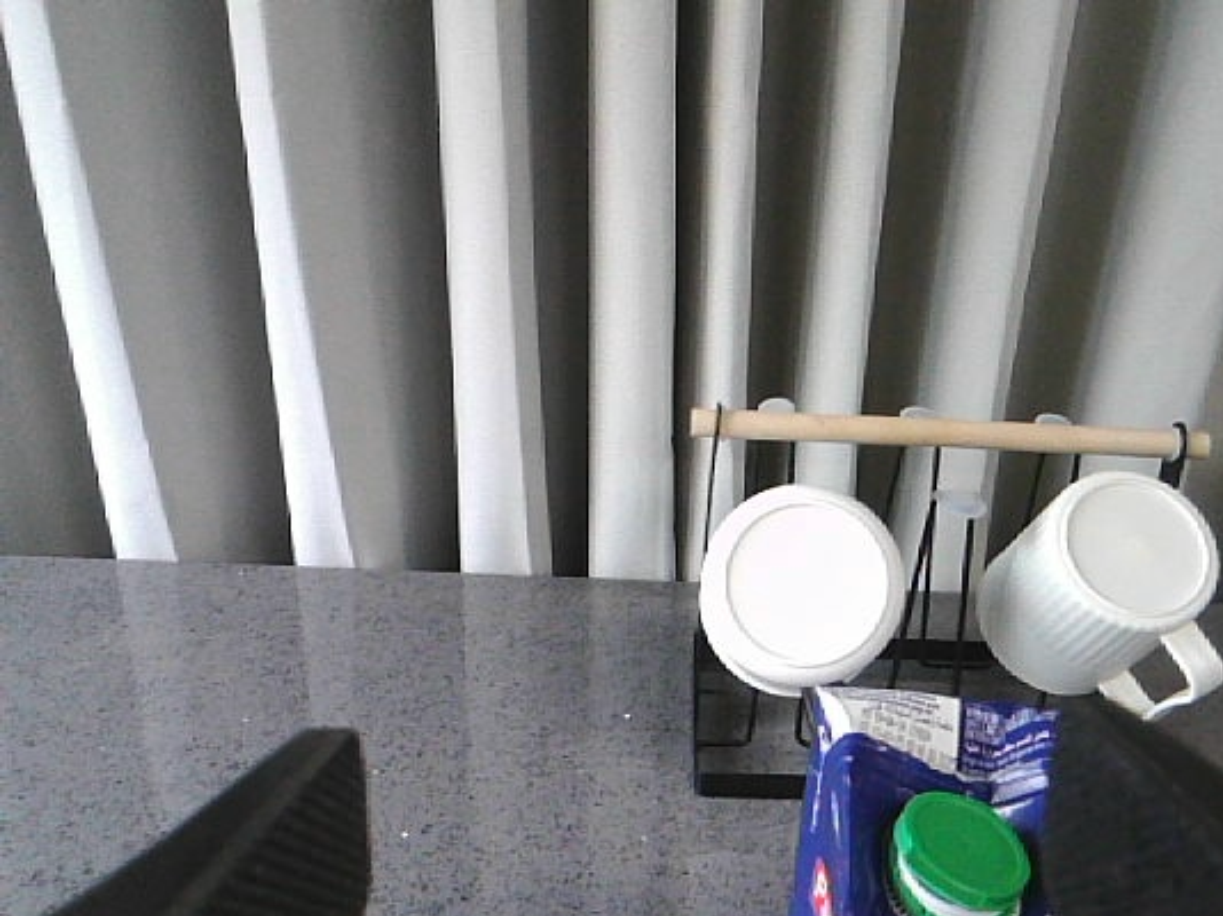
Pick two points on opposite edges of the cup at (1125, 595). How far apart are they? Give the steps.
Actual size ≈ 11.0 cm
Endpoints: (978, 604), (1213, 590)
Apparent size = √((1213 - 978)² + (604 - 590)²) = 235 px
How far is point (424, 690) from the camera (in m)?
0.613
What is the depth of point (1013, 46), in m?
0.576
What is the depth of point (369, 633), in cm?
66.0
